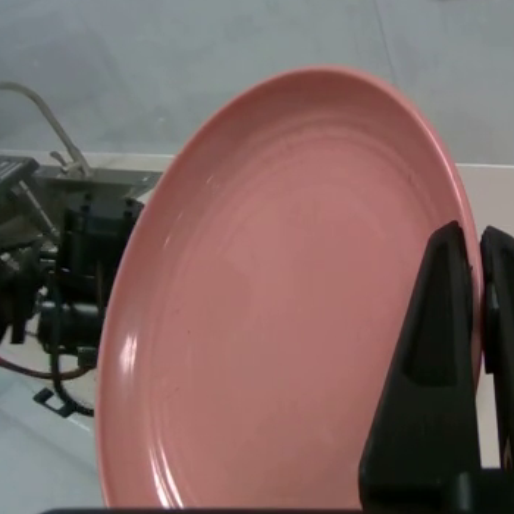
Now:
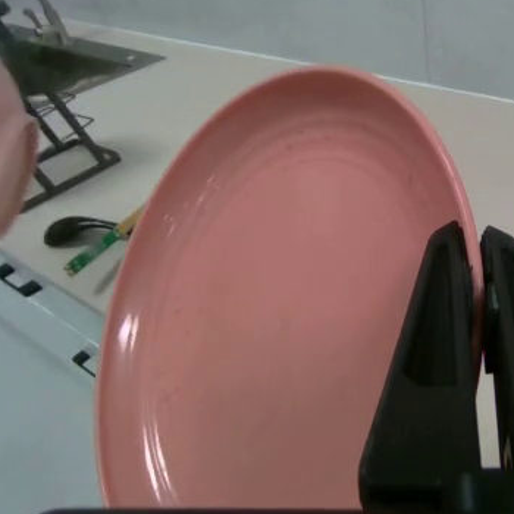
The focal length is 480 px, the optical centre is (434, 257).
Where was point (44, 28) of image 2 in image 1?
[69, 165]
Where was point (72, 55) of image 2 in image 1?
[93, 183]
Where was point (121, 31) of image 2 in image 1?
[135, 155]
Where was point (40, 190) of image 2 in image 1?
hidden
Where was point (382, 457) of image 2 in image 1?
on the gripper
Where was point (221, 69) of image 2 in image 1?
hidden
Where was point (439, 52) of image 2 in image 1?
hidden
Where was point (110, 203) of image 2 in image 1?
hidden
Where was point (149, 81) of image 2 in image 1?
hidden
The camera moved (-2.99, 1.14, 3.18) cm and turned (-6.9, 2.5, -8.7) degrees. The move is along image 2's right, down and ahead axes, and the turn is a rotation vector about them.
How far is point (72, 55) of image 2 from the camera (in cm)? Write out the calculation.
In image 1: (93, 183)
Lens distortion: small
Without the rotation = (93, 183) rotated by (6.9, -2.5, 8.7) degrees = (69, 63)
Parallax in y = 63 − 55 = 8 px, too small to triangulate
Estimated depth ≈ 108.3 cm
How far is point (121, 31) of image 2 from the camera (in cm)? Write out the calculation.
In image 1: (135, 155)
Lens distortion: small
Without the rotation = (135, 155) rotated by (6.9, -2.5, 8.7) degrees = (117, 39)
Parallax in y = 39 − 31 = 8 px, too small to triangulate
Estimated depth ≈ 118.0 cm
